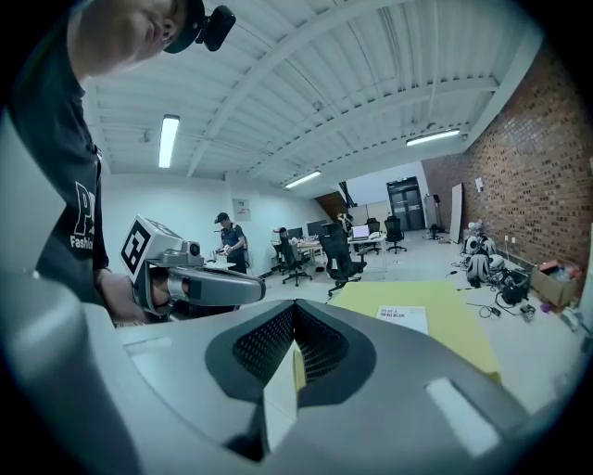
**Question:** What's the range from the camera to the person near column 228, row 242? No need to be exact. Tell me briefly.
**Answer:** The estimated depth of the person near column 228, row 242 from the camera is 226 cm.

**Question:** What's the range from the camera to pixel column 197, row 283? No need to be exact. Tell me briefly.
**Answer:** The estimated depth of pixel column 197, row 283 from the camera is 12 cm.

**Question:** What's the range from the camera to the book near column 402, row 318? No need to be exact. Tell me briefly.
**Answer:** The estimated depth of the book near column 402, row 318 from the camera is 39 cm.

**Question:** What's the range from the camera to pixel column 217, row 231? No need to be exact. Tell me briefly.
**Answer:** The estimated depth of pixel column 217, row 231 from the camera is 297 cm.

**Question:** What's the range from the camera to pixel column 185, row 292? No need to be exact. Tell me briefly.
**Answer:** The estimated depth of pixel column 185, row 292 from the camera is 11 cm.

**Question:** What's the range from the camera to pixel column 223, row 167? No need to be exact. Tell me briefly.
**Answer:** The estimated depth of pixel column 223, row 167 from the camera is 303 cm.

